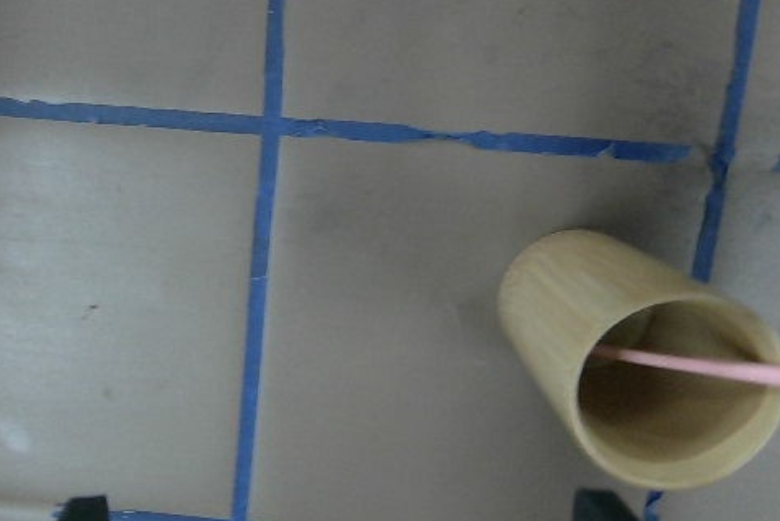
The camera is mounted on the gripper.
Should someone who says the tan wooden cup appears left of the gripper in the wrist camera view be corrected? Answer in JSON. Answer: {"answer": "yes"}
To tow the tan wooden cup toward the nearer side edge of the picture, do you pull it left? Answer in JSON. Answer: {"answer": "no"}
